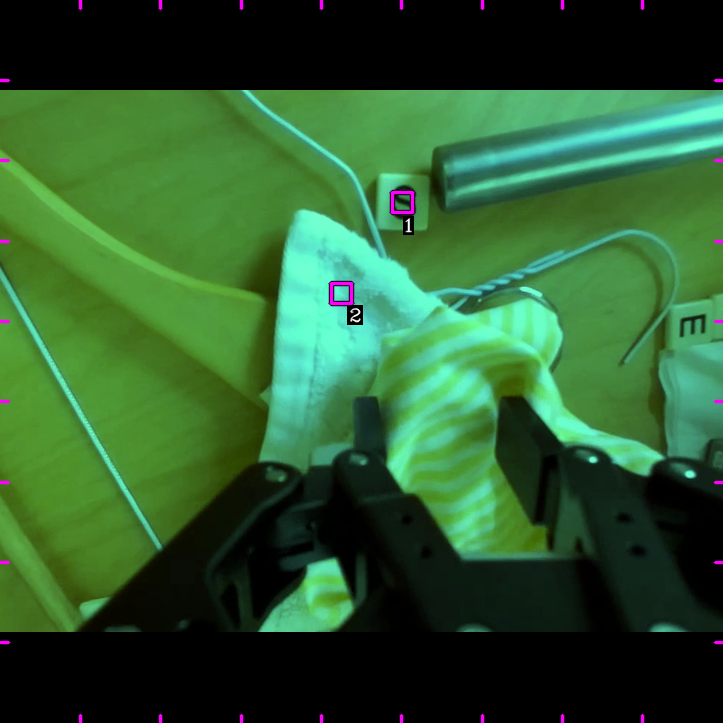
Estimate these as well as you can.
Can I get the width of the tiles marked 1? 2.0 centimeters
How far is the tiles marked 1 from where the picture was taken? 19.6 centimeters
